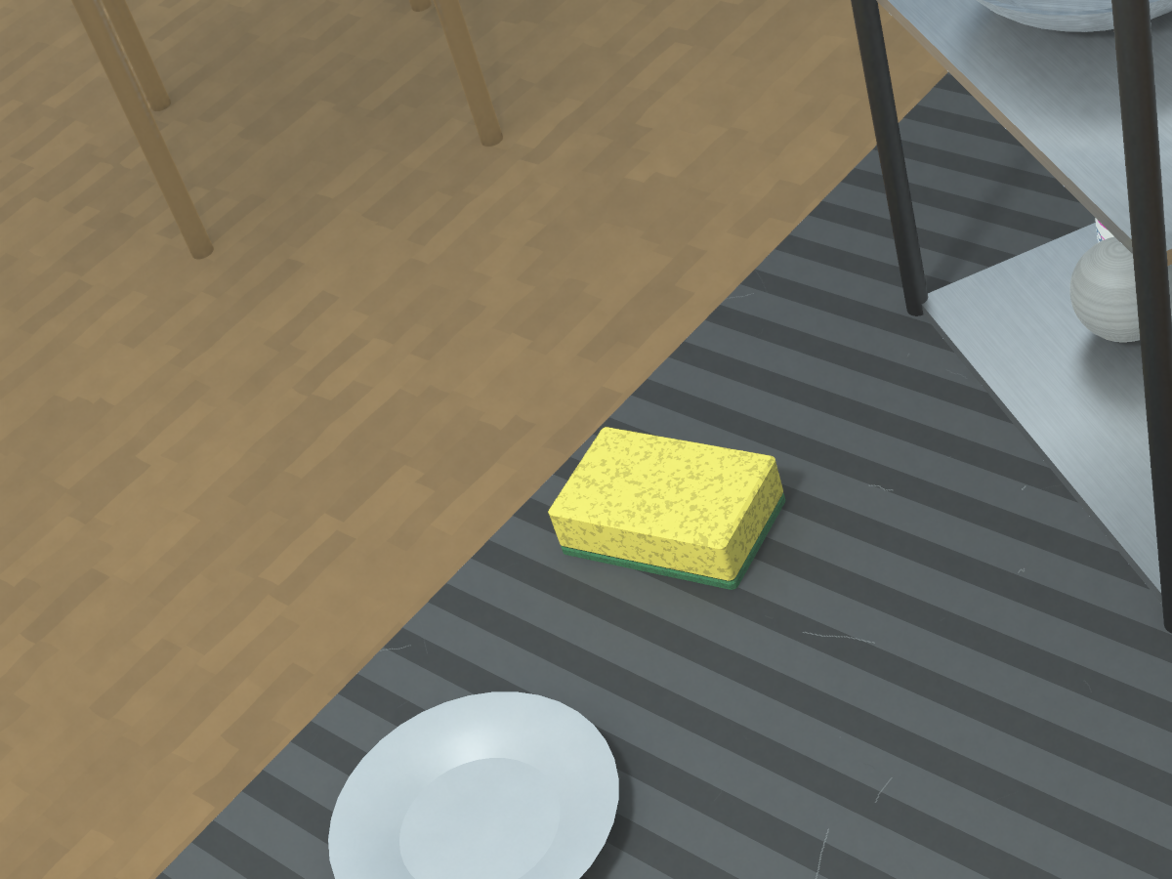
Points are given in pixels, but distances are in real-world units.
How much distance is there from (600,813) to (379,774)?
12.0cm

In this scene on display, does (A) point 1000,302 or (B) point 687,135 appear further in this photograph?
(B) point 687,135

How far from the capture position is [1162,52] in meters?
0.926

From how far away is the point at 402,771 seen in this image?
101.2 cm

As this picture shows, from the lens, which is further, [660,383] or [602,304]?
[602,304]

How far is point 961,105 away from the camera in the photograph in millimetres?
1318

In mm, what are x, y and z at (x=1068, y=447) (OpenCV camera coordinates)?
(250, 4, 1064)

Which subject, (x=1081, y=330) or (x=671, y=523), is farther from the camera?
(x=1081, y=330)

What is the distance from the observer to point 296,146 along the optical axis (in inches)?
103.70

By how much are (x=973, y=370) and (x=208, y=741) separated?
3.332 feet

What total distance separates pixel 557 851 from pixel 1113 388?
0.388 m

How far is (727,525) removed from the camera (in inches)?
41.20

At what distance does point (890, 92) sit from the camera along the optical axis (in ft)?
3.545

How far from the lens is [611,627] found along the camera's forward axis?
1062 mm

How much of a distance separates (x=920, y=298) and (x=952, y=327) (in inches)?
1.16

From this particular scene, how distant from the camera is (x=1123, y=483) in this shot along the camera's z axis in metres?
1.037

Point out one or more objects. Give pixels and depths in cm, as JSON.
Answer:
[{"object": "sponge", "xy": [668, 507], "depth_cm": 106.7}]

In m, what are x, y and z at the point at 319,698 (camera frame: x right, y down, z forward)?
(-0.248, 0.242, 1.917)
